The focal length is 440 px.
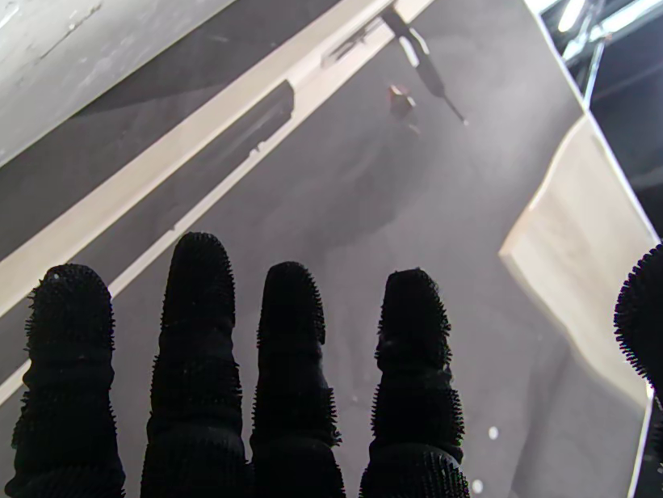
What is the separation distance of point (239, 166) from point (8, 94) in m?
0.287

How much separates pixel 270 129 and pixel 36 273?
355 millimetres

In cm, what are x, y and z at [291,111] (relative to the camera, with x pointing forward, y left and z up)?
(65.5, 6.1, 20.2)

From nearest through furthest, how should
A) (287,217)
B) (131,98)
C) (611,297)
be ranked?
(131,98)
(287,217)
(611,297)

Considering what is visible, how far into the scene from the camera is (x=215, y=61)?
59.5 centimetres

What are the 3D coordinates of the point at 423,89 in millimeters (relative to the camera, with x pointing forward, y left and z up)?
(817, -160, 284)

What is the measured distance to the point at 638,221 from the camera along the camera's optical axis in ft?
3.891

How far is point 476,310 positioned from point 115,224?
0.603 metres

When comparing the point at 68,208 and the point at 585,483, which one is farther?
the point at 585,483

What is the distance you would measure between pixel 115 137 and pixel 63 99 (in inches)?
3.13

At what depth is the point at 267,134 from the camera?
2.044ft

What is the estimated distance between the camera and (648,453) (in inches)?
40.53

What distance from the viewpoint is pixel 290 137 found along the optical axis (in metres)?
0.644

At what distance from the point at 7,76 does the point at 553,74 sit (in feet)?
3.578

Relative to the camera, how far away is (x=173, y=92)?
1.814 ft

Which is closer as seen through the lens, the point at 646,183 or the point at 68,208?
the point at 68,208

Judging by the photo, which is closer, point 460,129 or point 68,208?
point 68,208

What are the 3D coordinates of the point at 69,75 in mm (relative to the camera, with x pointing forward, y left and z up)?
(397, 246, 163)

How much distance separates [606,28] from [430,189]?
3369 mm

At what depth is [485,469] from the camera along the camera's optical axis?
0.742 meters

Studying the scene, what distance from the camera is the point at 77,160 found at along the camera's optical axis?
0.467 m

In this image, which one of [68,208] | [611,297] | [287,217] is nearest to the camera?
[68,208]

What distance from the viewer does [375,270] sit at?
691 millimetres
